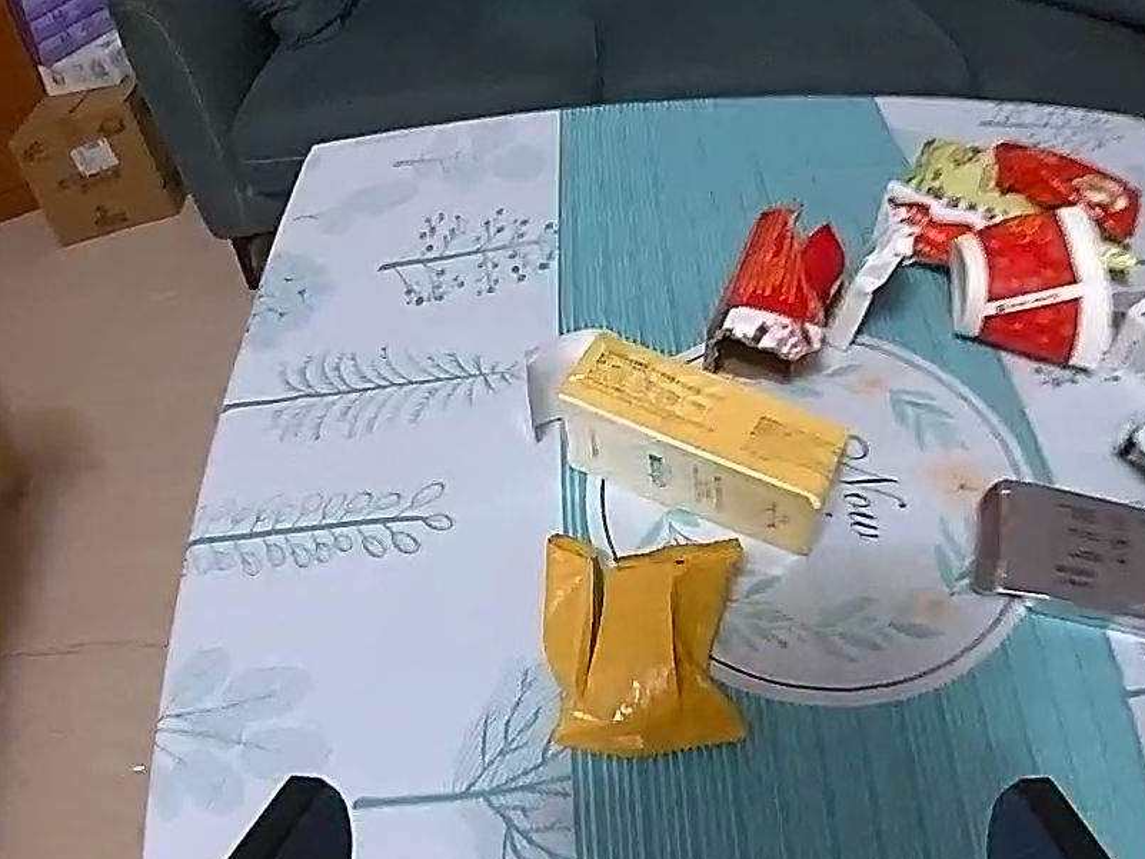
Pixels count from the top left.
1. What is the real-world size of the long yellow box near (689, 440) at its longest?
113 millimetres.
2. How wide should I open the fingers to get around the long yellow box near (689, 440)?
58 millimetres.
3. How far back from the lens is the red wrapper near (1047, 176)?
463 millimetres.
